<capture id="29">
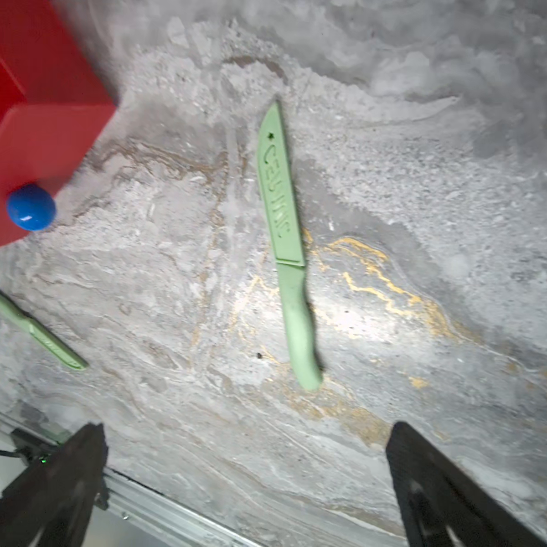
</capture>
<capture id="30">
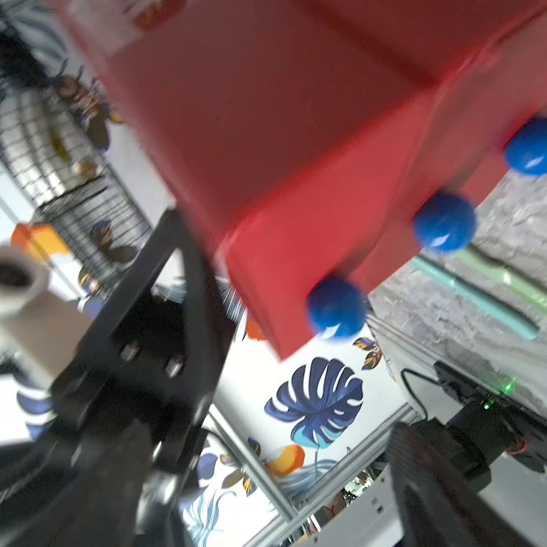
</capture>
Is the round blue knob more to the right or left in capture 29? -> left
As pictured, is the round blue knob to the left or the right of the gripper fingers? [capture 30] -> right
